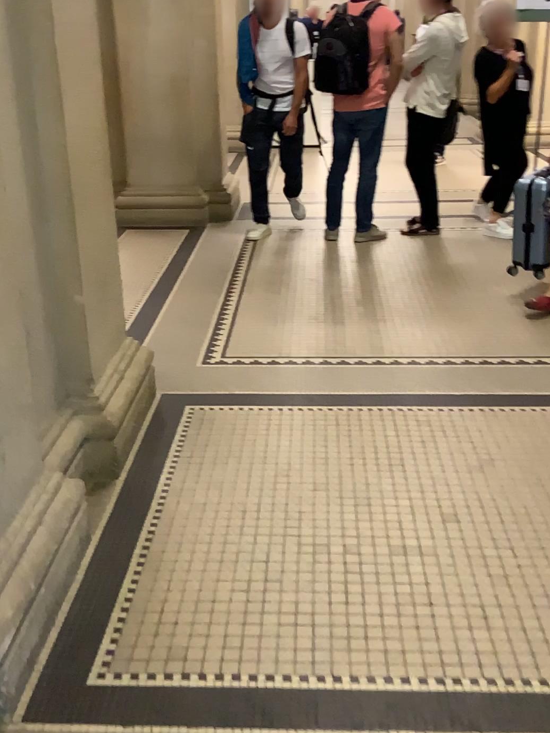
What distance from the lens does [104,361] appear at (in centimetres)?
313

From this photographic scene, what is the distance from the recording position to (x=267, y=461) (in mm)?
3023

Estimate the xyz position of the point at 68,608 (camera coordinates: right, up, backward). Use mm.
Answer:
(-550, -645, -2278)

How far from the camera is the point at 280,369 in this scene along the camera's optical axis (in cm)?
378

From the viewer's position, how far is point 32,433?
2.36 m

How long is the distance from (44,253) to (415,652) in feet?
5.26

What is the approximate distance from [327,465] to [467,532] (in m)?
0.59

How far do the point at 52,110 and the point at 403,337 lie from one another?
2.12 m

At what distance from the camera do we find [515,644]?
2.12 meters

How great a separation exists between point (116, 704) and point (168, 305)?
2.81m

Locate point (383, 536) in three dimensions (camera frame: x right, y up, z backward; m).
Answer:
(0.33, -0.51, -2.57)

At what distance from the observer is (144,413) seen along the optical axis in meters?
3.36

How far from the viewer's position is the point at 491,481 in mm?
2863

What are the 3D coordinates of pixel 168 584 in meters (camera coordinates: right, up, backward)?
(-0.30, -0.61, -2.37)

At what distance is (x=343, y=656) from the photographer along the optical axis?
210 cm

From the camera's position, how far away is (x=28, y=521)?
86.2 inches

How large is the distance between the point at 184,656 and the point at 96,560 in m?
0.51
